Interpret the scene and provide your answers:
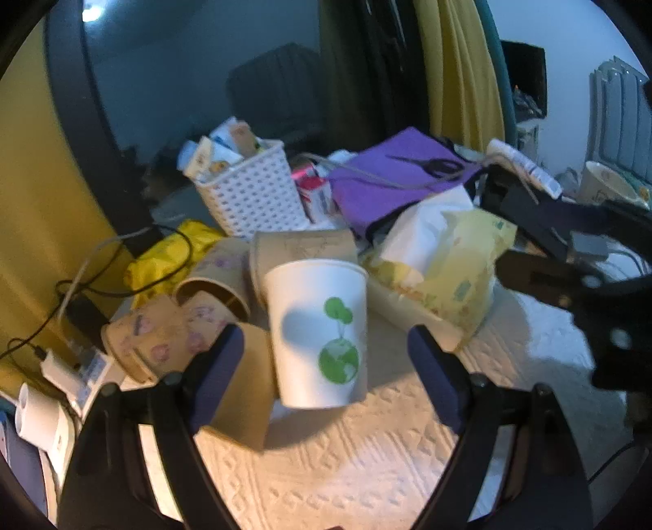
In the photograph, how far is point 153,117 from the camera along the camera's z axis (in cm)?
26.3

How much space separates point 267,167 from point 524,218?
0.281m

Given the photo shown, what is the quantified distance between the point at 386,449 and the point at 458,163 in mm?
340

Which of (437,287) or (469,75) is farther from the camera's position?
(469,75)

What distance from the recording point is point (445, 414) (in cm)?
7.0

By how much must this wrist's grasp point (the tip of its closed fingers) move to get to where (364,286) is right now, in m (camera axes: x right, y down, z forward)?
(0.025, -0.021, 0.024)

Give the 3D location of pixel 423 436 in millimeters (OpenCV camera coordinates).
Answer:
(64, 111, 124)

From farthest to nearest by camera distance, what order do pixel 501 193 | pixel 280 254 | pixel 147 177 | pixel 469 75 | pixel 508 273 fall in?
pixel 469 75 → pixel 147 177 → pixel 501 193 → pixel 280 254 → pixel 508 273

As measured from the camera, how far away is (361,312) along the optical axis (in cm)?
14.5

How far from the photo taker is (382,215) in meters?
0.255

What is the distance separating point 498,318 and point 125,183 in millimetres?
444

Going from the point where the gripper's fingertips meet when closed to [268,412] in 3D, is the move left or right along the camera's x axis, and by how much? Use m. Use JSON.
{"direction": "left", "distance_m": 0.035}

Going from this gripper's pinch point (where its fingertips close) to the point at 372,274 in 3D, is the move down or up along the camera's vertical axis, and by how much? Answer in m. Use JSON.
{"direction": "up", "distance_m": 0.027}

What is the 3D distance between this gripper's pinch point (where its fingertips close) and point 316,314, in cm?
0.9

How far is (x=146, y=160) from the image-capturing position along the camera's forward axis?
0.278 meters

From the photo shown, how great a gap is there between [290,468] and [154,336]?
137mm

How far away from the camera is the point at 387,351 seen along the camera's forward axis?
0.177 metres

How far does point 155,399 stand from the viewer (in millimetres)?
58

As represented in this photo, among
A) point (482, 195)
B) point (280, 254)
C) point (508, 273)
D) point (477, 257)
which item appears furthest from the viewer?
point (482, 195)

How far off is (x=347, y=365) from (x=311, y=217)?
0.737 ft

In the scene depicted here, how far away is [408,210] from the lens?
17.6cm

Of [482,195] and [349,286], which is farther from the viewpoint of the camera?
[482,195]

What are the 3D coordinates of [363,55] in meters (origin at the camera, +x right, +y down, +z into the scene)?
(0.128, -0.689, 0.604)

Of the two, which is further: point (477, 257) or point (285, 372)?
point (477, 257)

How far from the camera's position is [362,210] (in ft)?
0.885

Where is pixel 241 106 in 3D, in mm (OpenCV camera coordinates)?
(-170, -323, 419)

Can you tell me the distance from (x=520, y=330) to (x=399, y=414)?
11.8cm
